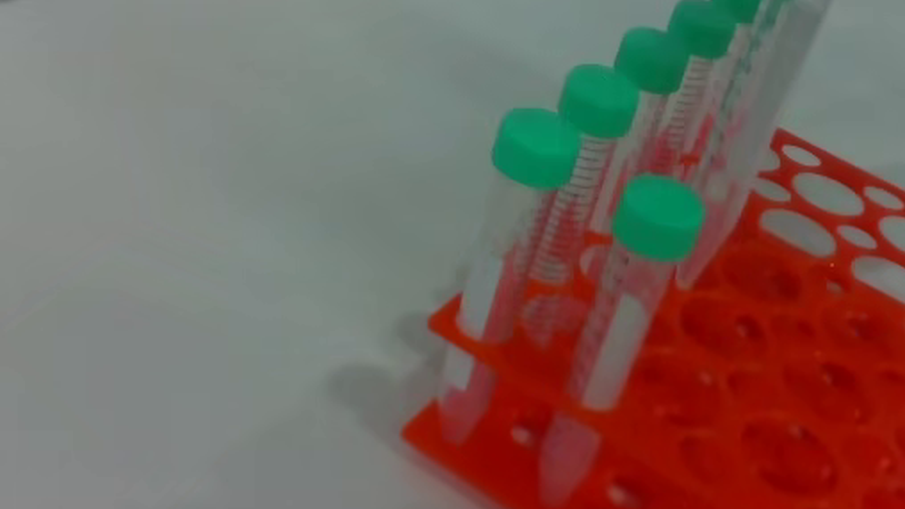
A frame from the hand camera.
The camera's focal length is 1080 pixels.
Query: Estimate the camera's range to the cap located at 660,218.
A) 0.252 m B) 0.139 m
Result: A) 0.252 m
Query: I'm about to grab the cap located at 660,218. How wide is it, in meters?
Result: 0.020 m.
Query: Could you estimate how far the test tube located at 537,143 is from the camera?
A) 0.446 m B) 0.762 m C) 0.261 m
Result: C) 0.261 m
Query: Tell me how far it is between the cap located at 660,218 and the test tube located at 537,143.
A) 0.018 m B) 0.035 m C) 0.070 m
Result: B) 0.035 m
